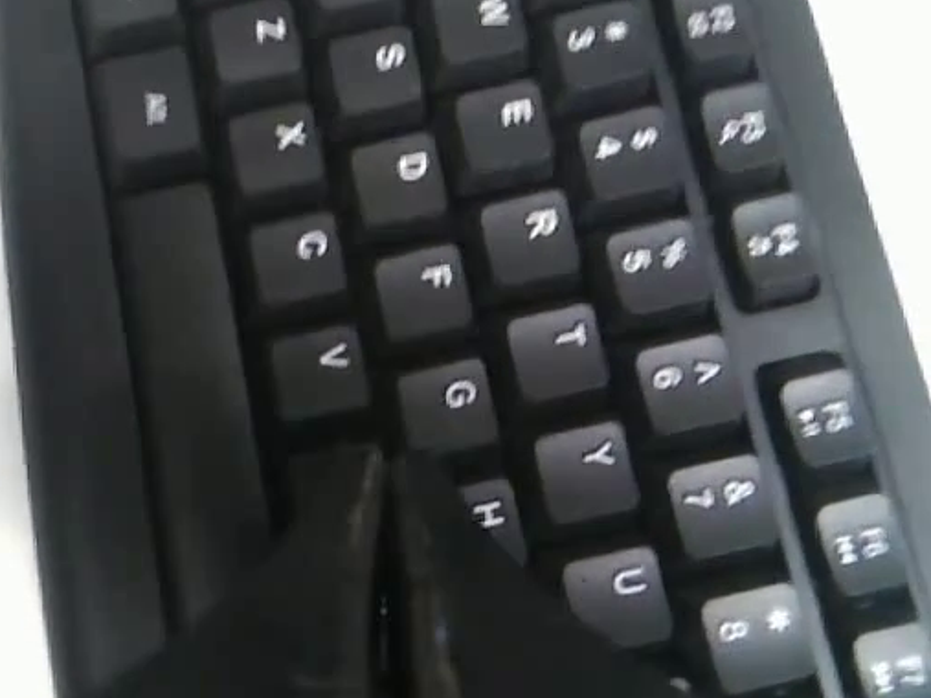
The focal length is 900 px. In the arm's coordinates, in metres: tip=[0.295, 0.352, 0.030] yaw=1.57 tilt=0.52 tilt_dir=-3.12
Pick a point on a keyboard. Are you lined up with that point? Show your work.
Keyboard: pixel (522, 237)
Where the gripper would land: (383, 549)
Gap right in the picture ≈ 0.022 m
Gap up in the picture ≈ 0.051 m
Picture right, in the arm's axes = (cos(yaw), sin(yaw)) = (cos(1.57), sin(1.57)) = (0.001, 1.000)
Picture up, in the arm's axes = (-sin(yaw), cos(yaw)) = (-1.000, 0.001)
Move = gap right × picture right + gap up × picture up = 0.022 × (0.001, 1.000) + 0.051 × (-1.000, 0.001) = (-0.051, 0.022) m
New position = tip + move = (0.295, 0.352) + (-0.051, 0.022) = (0.244, 0.374) m
Distance to move = √((-0.051)² + 0.022²) = 0.056 m
Lined up (within 0.02 m)? 0.056 ≥ 0.02, so no
